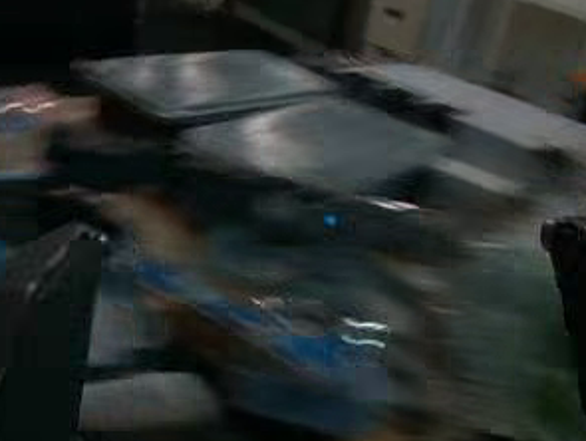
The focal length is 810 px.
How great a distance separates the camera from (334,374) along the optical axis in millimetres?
314

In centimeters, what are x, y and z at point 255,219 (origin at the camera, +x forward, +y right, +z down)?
(43.1, -2.0, -0.2)

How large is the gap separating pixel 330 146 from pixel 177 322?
22.3cm

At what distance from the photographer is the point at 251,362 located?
0.309 meters

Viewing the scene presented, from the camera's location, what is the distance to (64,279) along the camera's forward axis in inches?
3.48

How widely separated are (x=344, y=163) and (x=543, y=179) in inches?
5.54

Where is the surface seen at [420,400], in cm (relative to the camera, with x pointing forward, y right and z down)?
(33.5, 5.1, 7.1)

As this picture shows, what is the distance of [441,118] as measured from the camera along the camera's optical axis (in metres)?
0.587

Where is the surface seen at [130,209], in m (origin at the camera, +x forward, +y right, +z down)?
(0.438, -0.089, -0.007)

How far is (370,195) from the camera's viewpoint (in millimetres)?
447

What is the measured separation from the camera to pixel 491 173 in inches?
21.98

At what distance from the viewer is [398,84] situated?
651 mm

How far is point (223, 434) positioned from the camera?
288 millimetres

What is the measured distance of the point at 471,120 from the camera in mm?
589
